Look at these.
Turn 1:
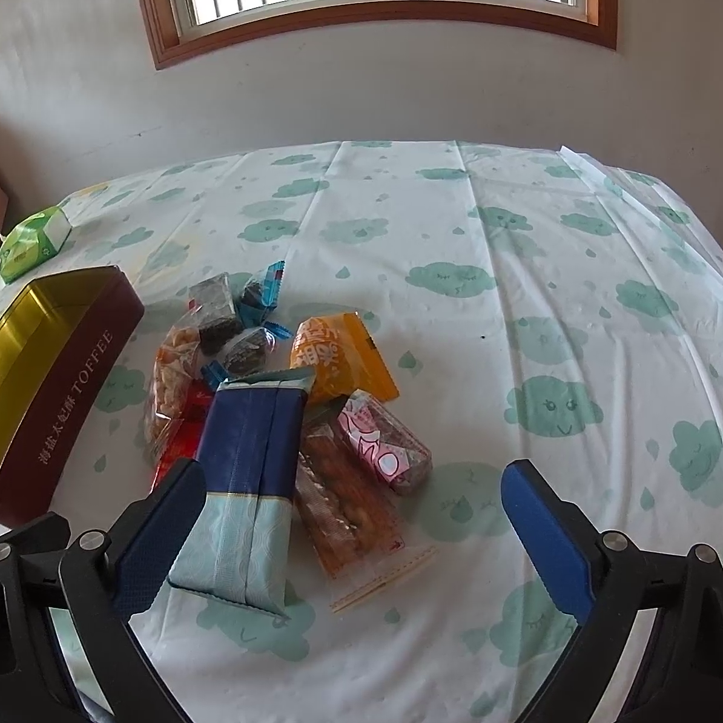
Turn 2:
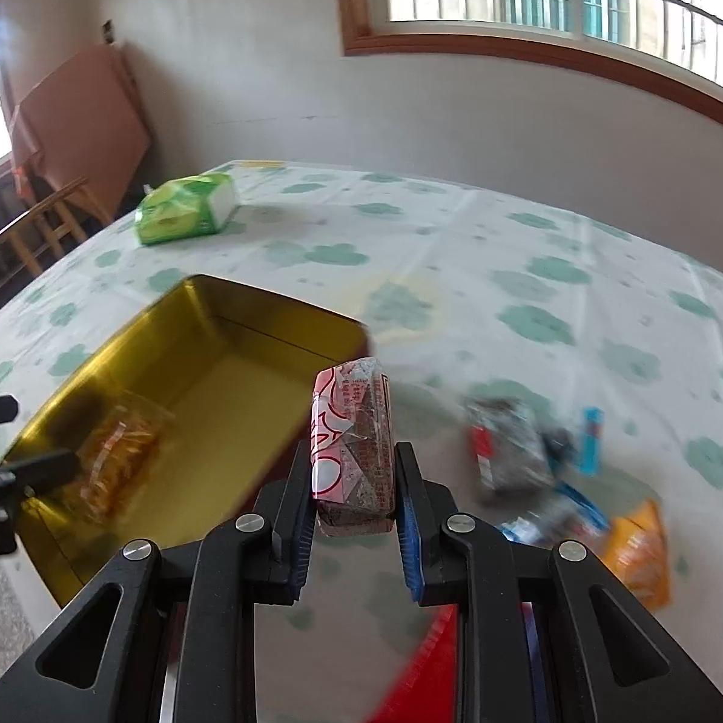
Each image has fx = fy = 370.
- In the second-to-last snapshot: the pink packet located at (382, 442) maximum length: 5.4 centimetres
